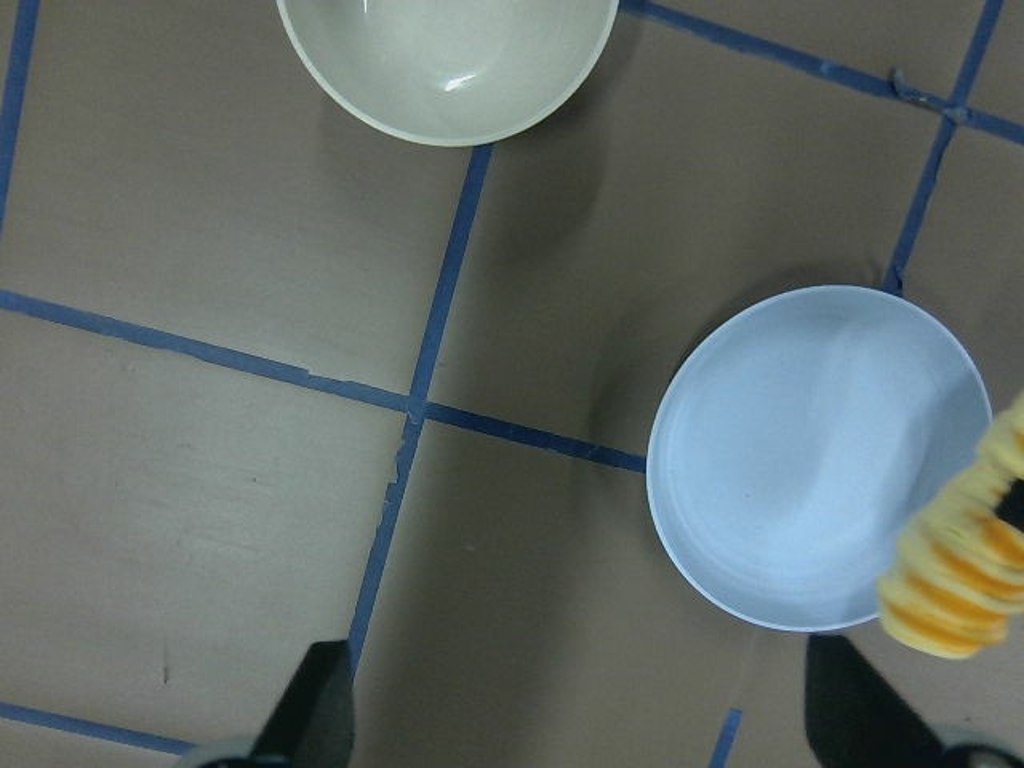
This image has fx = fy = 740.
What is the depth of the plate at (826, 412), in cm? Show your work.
Actual span ~ 19.8 cm
Edge pixels: (710, 600), (897, 298)
Span in the image = sqrt((897 - 710)**2 + (600 - 298)**2) = 355 px
Depth = focal length * actual span / span in the image = 740 * 19.8 / 355 = 41.3 cm
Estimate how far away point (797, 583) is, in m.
0.449
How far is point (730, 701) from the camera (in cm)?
46.9
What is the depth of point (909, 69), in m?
0.411
